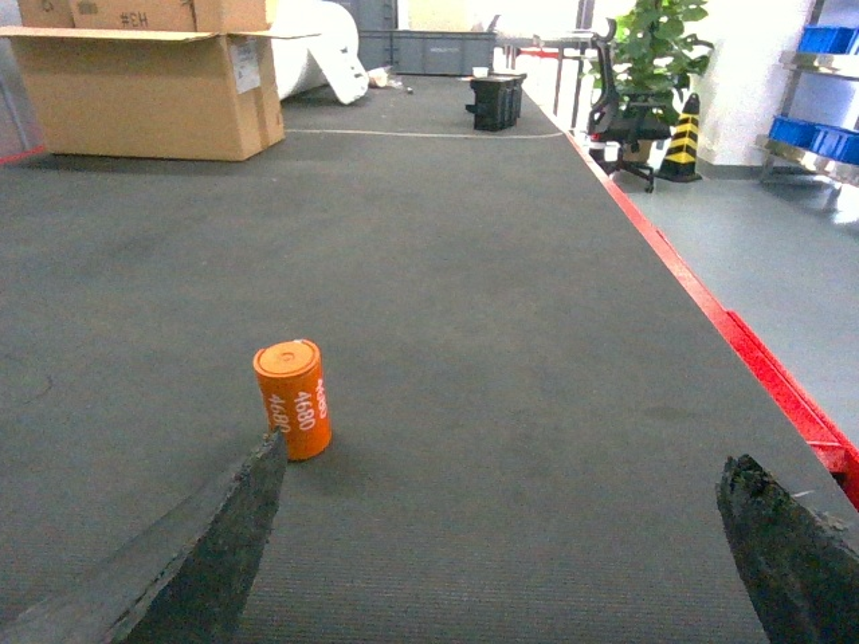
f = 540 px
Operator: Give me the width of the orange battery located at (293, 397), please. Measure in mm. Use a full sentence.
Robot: The true width of the orange battery located at (293, 397) is 42 mm.
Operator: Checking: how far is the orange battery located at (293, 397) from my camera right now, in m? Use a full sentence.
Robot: The orange battery located at (293, 397) is at a depth of 0.367 m.
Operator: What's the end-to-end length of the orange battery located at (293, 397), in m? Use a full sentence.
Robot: The length of the orange battery located at (293, 397) is about 0.088 m.
